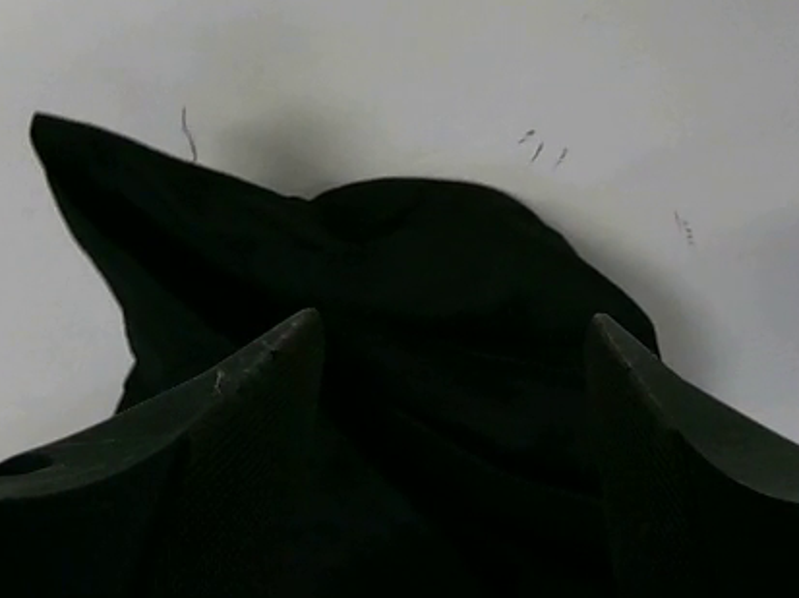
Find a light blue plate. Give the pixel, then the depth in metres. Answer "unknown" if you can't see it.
unknown

